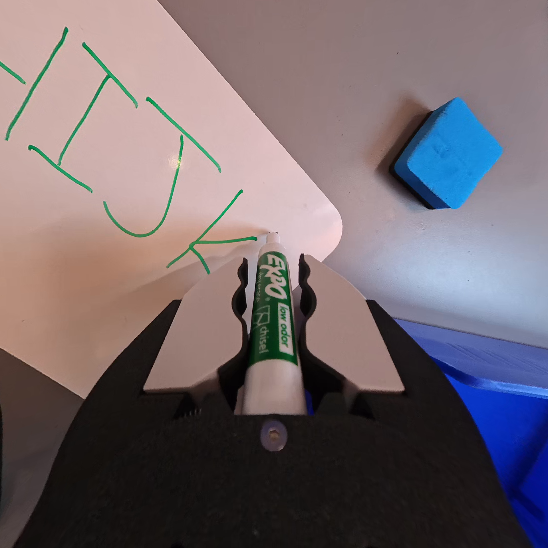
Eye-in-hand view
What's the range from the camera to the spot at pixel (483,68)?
15.5 centimeters

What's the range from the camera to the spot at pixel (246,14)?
13.3 centimeters

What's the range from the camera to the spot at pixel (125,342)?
16.7 centimeters

